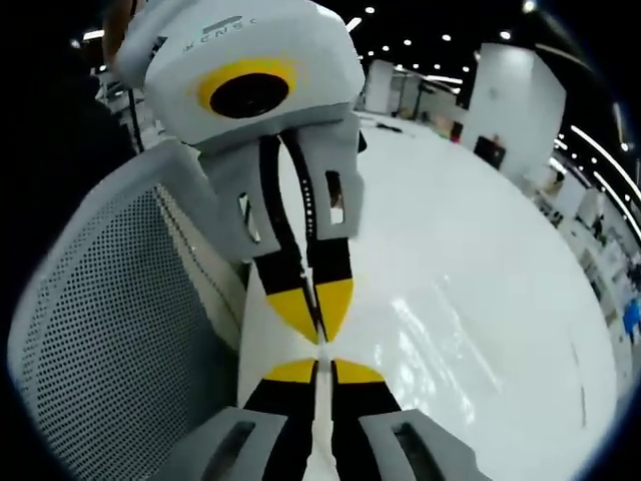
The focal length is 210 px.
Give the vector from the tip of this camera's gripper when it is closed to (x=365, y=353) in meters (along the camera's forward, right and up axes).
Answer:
(0.054, 0.030, -0.036)

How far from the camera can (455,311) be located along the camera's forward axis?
0.693ft

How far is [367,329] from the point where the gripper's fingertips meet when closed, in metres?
0.082

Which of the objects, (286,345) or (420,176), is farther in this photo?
(420,176)

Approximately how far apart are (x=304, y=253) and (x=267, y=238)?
0.170m

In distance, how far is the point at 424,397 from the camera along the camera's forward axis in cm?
14.6

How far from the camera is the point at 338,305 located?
11.5cm

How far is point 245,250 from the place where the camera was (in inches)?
4.15

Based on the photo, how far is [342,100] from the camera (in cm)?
6.4

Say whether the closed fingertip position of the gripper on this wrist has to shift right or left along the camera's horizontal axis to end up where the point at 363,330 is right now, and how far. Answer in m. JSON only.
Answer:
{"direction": "right", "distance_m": 0.030}

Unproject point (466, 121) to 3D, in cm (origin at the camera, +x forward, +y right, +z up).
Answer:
(213.9, 217.0, 201.3)

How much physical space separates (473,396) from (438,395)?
1.77 inches

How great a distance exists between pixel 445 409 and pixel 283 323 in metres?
0.184

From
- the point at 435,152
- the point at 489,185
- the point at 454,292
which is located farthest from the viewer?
the point at 435,152

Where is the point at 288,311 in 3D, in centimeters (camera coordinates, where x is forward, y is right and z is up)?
(11.5, -1.8, -3.1)

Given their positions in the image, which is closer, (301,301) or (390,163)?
(301,301)

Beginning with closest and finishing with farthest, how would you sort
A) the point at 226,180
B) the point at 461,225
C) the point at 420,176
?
the point at 226,180 → the point at 461,225 → the point at 420,176

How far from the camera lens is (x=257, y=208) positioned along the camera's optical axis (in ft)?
0.323

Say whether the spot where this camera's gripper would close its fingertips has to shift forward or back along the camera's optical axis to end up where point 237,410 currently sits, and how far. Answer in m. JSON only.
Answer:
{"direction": "back", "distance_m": 0.075}

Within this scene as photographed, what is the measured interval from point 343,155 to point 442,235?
0.959 feet

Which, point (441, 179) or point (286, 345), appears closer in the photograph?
point (286, 345)

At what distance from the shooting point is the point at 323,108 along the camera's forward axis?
6.8 centimetres

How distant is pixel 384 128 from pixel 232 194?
1.205 metres

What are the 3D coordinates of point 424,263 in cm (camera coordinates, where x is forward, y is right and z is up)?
(26.7, 14.1, -1.0)

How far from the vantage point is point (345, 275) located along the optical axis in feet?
0.367

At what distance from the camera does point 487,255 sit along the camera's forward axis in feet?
0.932

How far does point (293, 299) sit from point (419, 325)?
0.513 ft
